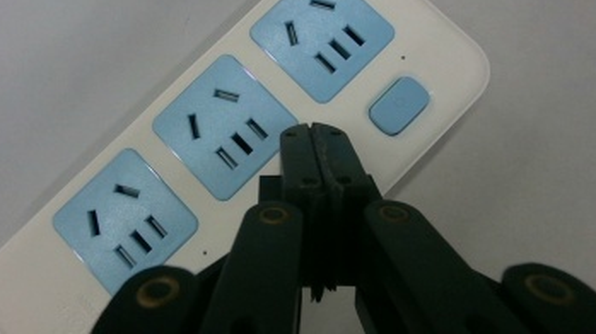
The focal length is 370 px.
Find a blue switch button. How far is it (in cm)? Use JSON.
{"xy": [402, 103], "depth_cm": 11.2}
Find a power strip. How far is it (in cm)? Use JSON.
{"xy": [344, 57], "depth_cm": 11.6}
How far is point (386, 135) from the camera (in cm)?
11.2
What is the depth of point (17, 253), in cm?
11.4
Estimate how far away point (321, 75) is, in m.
0.116
